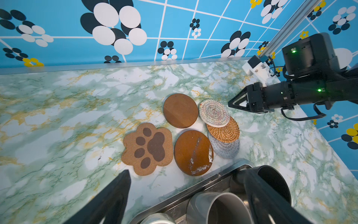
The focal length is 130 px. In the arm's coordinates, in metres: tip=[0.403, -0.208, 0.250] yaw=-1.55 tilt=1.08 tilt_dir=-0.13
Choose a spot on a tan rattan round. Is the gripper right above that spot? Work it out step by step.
Tan rattan round: pixel (223, 131)
Going straight down, the gripper lands at: (157, 188)
Gap right in the image ≈ 0.183 m
Gap up in the image ≈ 0.138 m
Image right, in the arm's axes = (cos(yaw), sin(yaw)) = (cos(-1.55), sin(-1.55)) = (0.021, -1.000)
Image up, in the arm's axes = (-sin(yaw), cos(yaw)) = (1.000, 0.021)
Move = gap right × image right + gap up × image up = 0.183 × (0.021, -1.000) + 0.138 × (1.000, 0.021) = (0.142, -0.180) m
New position = tip + move = (0.403, -0.208) + (0.142, -0.180) = (0.545, -0.388) m
Length of the move = √(0.142² + (-0.180)²) = 0.229 m
Lined up (within 0.02 m)? 0.229 ≥ 0.02, so no
